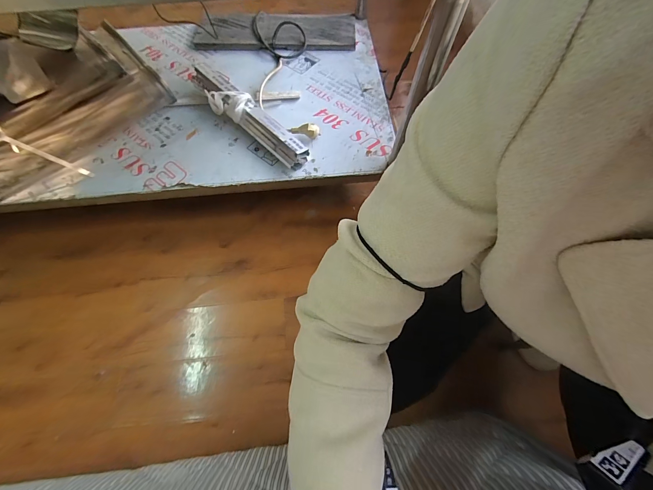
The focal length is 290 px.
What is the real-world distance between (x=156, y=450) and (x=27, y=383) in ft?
1.302

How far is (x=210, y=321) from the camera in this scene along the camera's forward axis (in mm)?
766

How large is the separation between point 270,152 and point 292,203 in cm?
18.9

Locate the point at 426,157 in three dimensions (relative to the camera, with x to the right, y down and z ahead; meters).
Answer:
(0.058, -0.051, 0.167)

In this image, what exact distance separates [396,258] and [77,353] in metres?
0.923

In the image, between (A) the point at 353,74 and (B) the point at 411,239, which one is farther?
(A) the point at 353,74

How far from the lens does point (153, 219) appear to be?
889 mm

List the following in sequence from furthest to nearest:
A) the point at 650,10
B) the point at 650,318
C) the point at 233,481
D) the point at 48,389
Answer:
1. the point at 48,389
2. the point at 233,481
3. the point at 650,318
4. the point at 650,10

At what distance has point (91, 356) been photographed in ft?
2.436

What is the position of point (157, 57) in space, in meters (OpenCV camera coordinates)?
(-0.559, -0.622, 0.950)

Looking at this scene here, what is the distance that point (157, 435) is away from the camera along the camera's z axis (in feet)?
2.118

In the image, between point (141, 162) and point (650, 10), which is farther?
point (141, 162)

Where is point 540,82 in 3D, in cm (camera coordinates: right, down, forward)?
(7.3, -5.6, 9.9)

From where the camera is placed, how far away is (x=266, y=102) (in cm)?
82.5

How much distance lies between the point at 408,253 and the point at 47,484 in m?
0.840

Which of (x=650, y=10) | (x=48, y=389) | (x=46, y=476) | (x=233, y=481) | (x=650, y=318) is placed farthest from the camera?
(x=48, y=389)

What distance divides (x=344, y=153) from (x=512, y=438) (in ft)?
2.315

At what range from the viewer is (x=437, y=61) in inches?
18.63

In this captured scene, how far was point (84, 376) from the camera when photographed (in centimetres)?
72.1

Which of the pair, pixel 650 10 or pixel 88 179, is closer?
pixel 650 10

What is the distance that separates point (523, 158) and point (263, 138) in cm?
71.9

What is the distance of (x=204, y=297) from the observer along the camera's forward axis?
794mm

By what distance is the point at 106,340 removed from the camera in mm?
759
